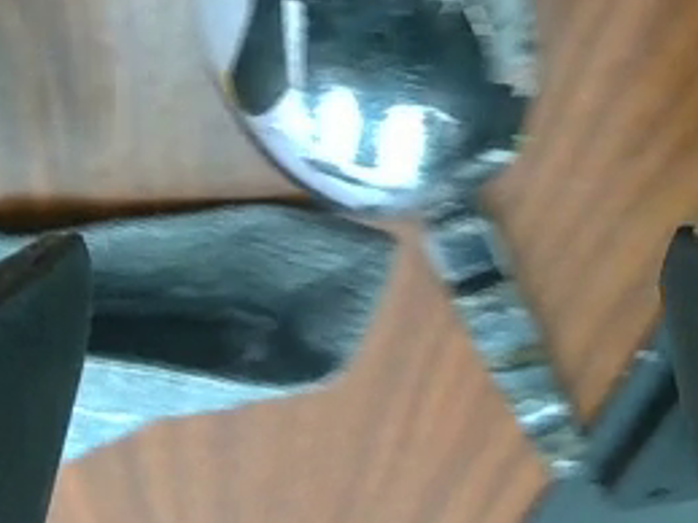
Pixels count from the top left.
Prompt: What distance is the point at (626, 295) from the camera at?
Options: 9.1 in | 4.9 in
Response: 9.1 in

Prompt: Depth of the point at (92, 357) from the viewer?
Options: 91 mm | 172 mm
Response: 172 mm

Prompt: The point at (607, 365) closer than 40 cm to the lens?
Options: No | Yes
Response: Yes

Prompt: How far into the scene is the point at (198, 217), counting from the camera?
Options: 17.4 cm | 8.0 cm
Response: 17.4 cm

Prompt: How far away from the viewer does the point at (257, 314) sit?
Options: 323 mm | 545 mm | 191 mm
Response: 191 mm

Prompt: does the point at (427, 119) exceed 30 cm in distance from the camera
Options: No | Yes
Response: No

